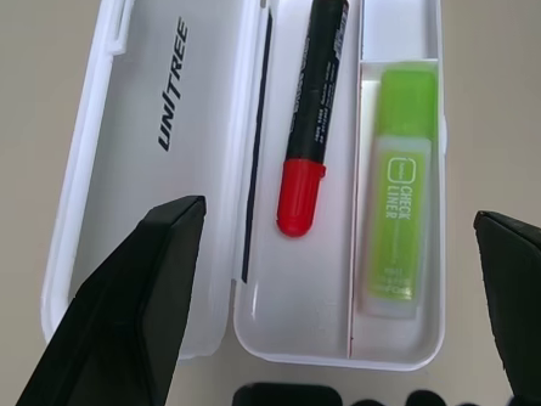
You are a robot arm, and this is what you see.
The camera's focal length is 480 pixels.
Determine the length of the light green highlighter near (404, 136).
around 4.5 in

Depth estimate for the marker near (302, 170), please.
around 8.3 in

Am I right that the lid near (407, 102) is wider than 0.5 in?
yes

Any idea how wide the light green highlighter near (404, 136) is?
around 1.0 in

